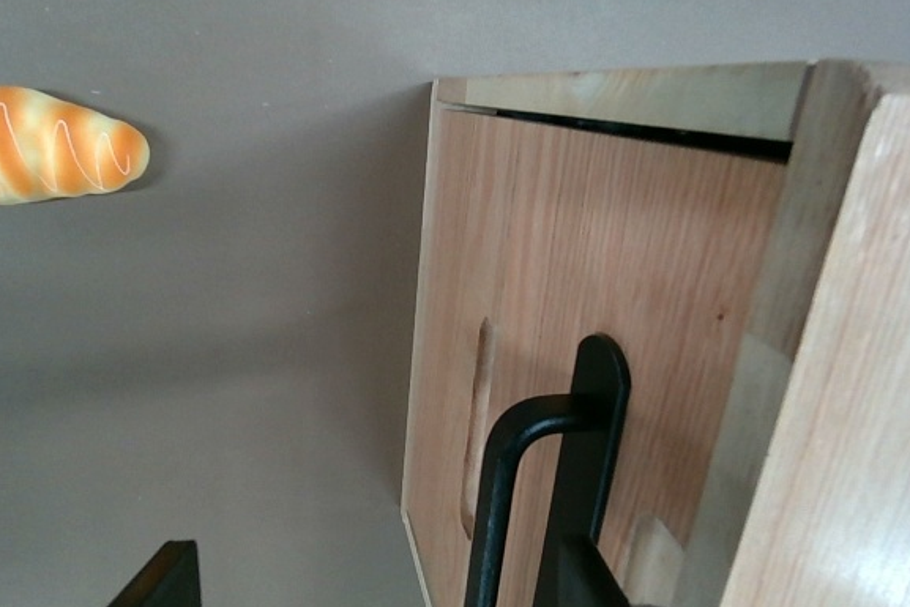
<question>Is the roll at (24, 147) within a radius of 60 centimetres around the gripper fingertips? (Y/N)</question>
<answer>Y</answer>
<question>aligned with the top drawer at (606, 281) within 4 centimetres? (Y/N)</question>
<answer>N</answer>
<question>What forward distance along the gripper's pointing direction separates the fingertips from the top drawer at (606, 281), in cm? No need to be exact. Say it as you would aloud.</question>
<answer>three centimetres</answer>
